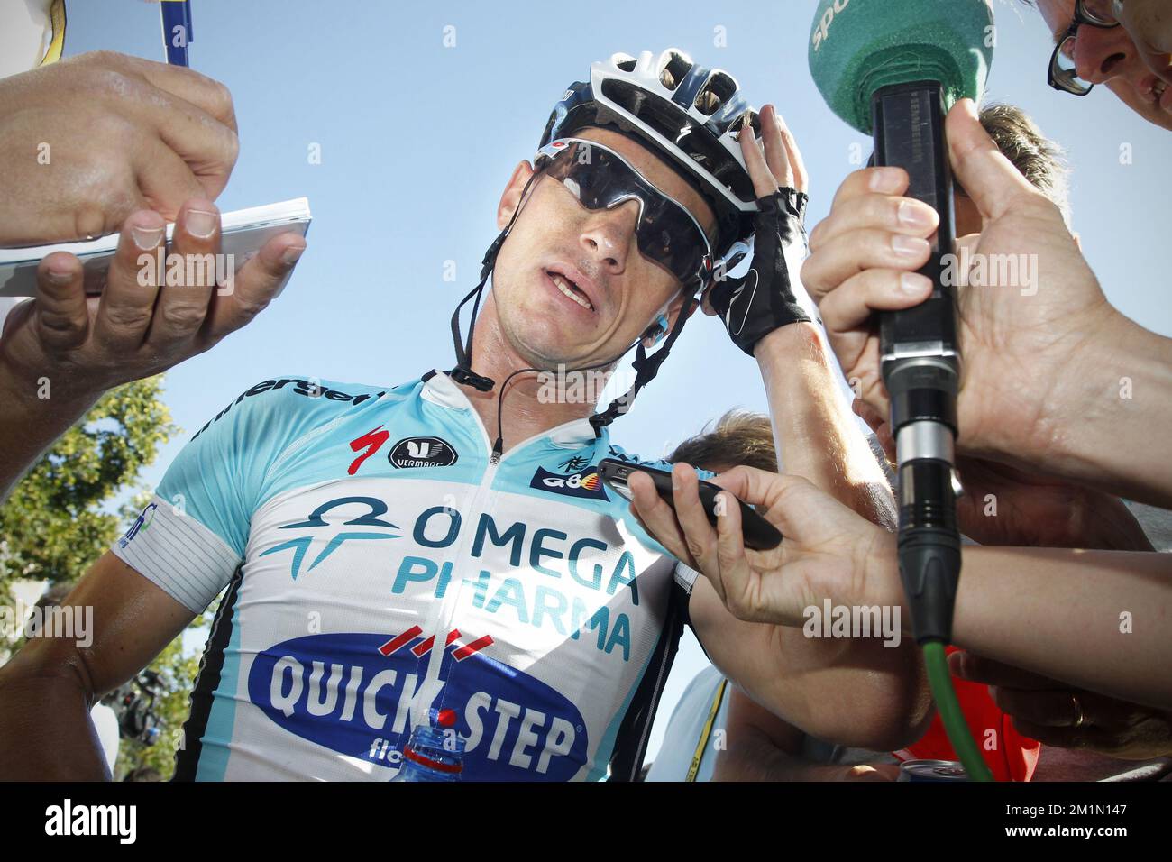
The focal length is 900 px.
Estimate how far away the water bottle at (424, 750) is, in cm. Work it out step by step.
Edge pixels: (392, 779), (464, 742)
Real span ≈ 5.5 cm
Apparent span = sqrt((464 - 392)^2 + (779 - 742)^2) = 81 px
Depth = focal length * real span / apparent span = 900 * 5.5 / 81 = 61.1 cm
